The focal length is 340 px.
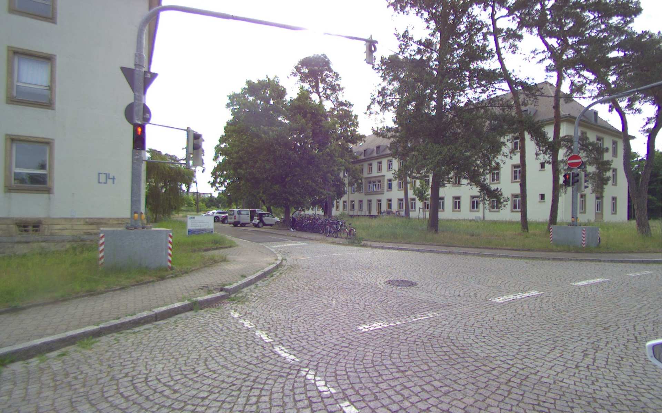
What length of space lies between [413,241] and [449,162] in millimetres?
4941

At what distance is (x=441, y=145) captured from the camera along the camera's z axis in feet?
54.4

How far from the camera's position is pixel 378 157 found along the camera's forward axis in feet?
210

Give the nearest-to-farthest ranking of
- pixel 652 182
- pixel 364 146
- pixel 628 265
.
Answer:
1. pixel 628 265
2. pixel 364 146
3. pixel 652 182

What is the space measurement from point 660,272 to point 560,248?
5.86m

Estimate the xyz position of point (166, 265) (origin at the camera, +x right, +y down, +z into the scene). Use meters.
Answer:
(-3.91, 1.28, 7.96)

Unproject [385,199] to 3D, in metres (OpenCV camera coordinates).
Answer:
(9.65, -1.66, 62.37)

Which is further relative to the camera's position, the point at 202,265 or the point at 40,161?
the point at 40,161

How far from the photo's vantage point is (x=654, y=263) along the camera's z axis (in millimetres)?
10771

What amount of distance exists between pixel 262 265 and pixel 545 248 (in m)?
12.3

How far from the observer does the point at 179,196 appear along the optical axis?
35005mm

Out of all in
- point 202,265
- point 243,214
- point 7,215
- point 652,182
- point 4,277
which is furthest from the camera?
point 652,182

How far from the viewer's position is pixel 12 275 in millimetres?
5934

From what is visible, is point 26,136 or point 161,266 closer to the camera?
point 161,266

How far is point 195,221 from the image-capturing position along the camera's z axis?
17459 millimetres

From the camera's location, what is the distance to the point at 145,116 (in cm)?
839

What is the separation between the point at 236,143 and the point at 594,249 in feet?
78.2

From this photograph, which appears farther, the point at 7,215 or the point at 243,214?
the point at 243,214

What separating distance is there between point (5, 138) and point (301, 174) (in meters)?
21.3

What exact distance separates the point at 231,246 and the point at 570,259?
41.5ft

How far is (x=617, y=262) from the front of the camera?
35.7ft

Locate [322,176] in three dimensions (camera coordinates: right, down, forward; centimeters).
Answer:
(-100, -282, 3055)

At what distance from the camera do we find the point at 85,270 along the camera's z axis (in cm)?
666
